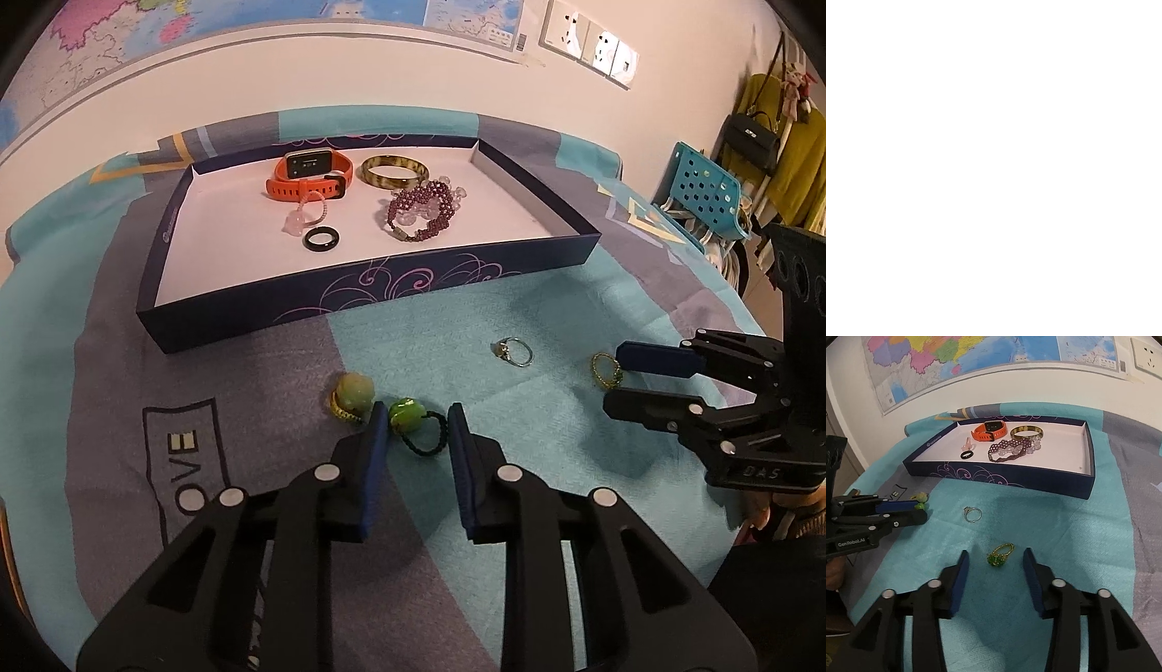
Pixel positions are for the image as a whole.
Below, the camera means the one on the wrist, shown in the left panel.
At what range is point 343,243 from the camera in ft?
0.63

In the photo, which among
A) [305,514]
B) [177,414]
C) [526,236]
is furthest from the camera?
[526,236]

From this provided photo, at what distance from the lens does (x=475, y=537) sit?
0.07m

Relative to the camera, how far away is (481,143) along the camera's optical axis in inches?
11.74

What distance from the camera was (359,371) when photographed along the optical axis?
14.1 cm

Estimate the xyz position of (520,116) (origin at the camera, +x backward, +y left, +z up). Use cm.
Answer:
(-37.7, -15.5, 32.3)

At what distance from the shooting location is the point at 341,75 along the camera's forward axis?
0.855ft

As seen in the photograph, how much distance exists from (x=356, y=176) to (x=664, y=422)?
0.923 ft

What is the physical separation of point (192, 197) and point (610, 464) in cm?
34.6

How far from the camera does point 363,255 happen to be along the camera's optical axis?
0.19m

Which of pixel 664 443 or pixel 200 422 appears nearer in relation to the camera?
pixel 200 422

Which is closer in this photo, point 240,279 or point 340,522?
point 340,522

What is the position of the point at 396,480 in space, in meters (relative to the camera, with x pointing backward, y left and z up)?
(-0.114, 0.007, -0.057)

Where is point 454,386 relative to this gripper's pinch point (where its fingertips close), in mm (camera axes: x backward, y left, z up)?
(-13, -18, 10)

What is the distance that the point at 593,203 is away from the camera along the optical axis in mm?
321

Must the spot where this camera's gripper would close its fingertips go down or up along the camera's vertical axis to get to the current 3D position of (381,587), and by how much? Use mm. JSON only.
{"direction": "down", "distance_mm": 56}

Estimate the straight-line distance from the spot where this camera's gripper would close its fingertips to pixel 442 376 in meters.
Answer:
0.03

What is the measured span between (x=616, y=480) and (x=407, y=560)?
10.7 centimetres

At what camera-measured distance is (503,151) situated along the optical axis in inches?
15.50

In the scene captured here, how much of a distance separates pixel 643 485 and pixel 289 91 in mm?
449

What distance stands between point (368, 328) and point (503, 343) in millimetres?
71

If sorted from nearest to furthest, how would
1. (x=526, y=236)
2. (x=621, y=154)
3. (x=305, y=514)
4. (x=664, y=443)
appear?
1. (x=305, y=514)
2. (x=664, y=443)
3. (x=526, y=236)
4. (x=621, y=154)

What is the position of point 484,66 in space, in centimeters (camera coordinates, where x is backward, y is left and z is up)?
(-30.0, -8.9, 35.0)

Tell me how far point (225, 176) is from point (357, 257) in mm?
164

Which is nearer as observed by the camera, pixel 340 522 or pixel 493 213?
pixel 340 522

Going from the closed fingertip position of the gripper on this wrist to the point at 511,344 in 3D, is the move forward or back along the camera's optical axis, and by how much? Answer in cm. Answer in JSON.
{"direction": "forward", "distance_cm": 3.4}

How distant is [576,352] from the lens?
16.8 cm
